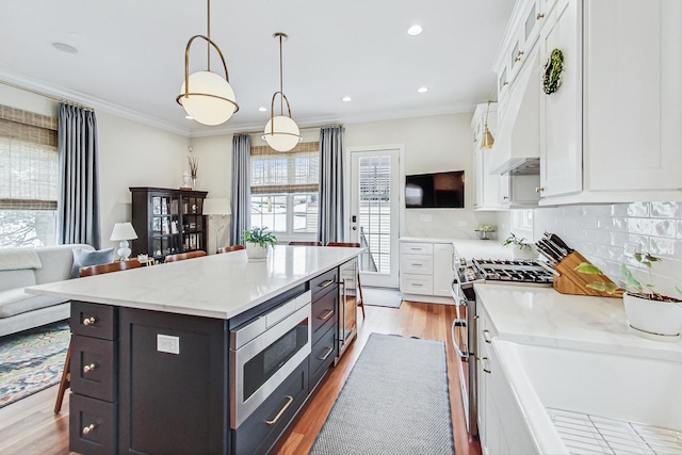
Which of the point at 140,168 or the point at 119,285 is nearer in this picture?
the point at 119,285

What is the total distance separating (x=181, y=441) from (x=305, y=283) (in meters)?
0.98

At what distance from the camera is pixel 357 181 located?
210 inches

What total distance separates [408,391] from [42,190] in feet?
16.2

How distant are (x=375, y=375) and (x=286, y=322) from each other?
3.94 feet

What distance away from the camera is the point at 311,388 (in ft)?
6.92

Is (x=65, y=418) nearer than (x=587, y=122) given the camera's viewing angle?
No

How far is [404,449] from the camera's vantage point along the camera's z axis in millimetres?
1733

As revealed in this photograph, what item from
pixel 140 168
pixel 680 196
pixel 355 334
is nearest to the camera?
pixel 680 196

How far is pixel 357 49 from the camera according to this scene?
3.22 meters

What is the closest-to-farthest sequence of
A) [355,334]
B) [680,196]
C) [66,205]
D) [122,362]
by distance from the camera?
[680,196] < [122,362] < [355,334] < [66,205]

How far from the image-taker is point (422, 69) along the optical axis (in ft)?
12.0

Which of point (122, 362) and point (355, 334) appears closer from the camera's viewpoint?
point (122, 362)

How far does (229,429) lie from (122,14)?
327 centimetres

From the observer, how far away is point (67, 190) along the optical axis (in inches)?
163

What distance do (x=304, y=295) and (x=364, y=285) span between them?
11.6ft

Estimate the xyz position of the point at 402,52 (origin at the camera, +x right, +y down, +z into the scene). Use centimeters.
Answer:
(64, -183, 329)

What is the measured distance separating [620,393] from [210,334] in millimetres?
1458

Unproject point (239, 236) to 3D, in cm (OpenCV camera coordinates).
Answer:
(-190, 16, 587)

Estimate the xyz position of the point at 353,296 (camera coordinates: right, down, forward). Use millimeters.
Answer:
(119, 672, 3051)

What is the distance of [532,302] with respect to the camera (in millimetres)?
1476

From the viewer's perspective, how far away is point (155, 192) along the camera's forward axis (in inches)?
196

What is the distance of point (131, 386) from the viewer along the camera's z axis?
147 cm
